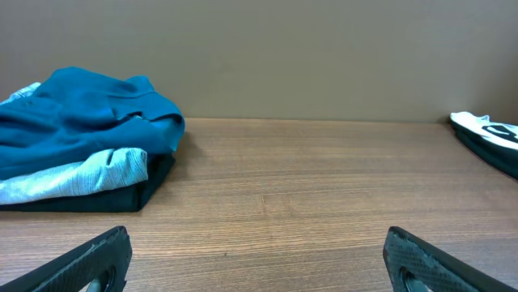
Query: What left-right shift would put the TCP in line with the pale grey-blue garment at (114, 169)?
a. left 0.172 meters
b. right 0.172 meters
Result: a. left 0.172 meters
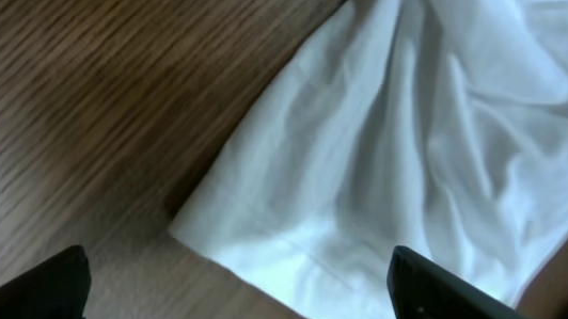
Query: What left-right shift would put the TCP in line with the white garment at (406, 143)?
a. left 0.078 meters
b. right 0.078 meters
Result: b. right 0.078 meters
